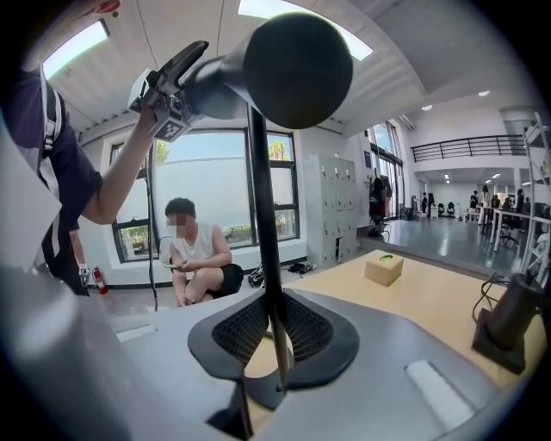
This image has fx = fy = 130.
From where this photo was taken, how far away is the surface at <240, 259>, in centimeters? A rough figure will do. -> Roughly 202 centimeters from the viewpoint.
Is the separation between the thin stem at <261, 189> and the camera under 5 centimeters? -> no
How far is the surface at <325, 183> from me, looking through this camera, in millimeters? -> Depth: 1830 millimeters.
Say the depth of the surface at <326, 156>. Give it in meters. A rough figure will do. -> 1.80 meters, roughly.
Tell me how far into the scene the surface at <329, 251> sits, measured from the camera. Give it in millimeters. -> Its depth is about 1999 millimeters.
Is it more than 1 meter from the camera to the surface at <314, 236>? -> yes
